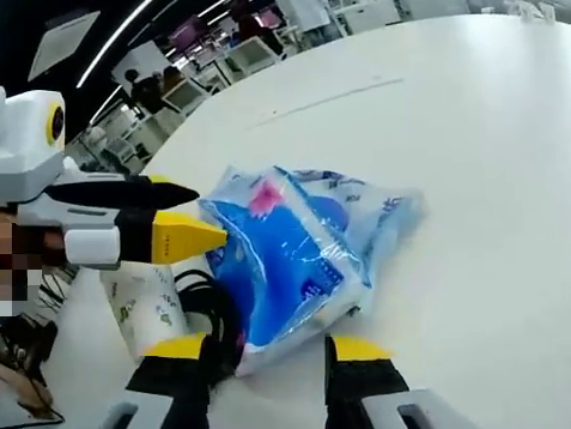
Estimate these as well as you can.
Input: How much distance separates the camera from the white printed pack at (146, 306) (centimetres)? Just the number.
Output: 15
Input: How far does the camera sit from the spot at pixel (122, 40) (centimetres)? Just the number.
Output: 339
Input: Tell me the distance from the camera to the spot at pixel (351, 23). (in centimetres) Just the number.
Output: 216
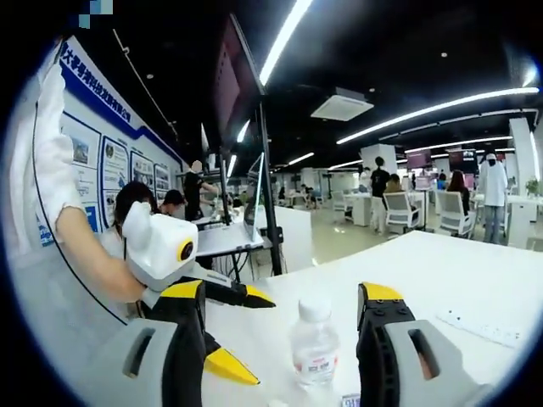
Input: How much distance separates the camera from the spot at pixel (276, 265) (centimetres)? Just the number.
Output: 67
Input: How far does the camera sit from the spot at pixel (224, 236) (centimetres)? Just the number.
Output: 61
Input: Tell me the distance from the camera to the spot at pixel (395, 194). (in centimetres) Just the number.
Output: 226
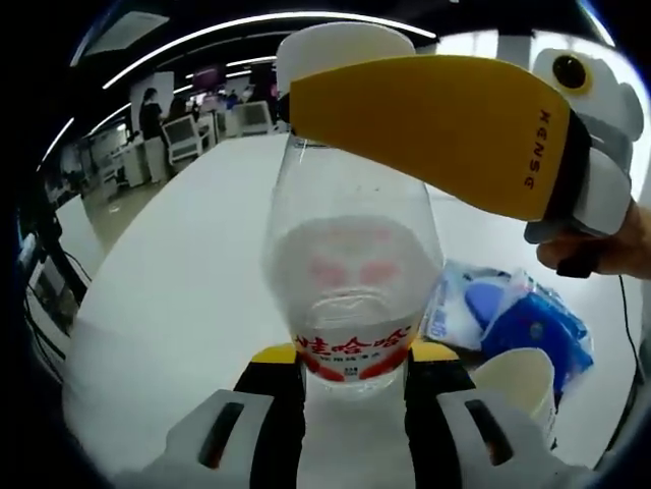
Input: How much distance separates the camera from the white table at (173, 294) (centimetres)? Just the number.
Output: 18
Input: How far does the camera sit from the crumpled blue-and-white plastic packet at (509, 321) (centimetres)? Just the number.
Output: 14
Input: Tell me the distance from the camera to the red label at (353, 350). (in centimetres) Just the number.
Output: 7
